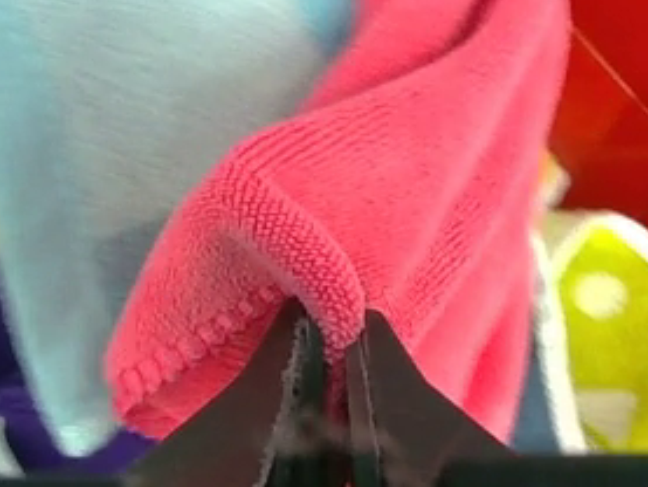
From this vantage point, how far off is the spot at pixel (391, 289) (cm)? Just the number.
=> 13.9
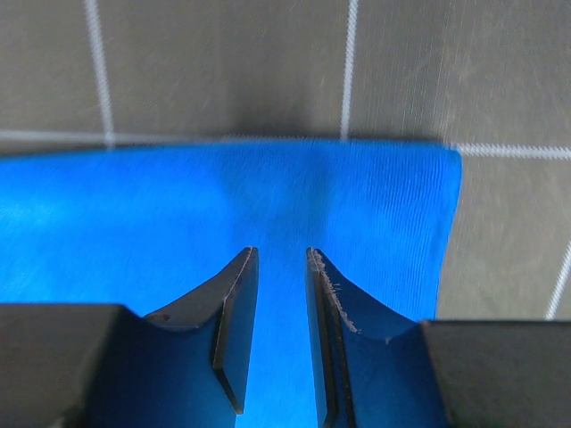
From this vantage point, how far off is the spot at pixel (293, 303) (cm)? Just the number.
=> 17.3
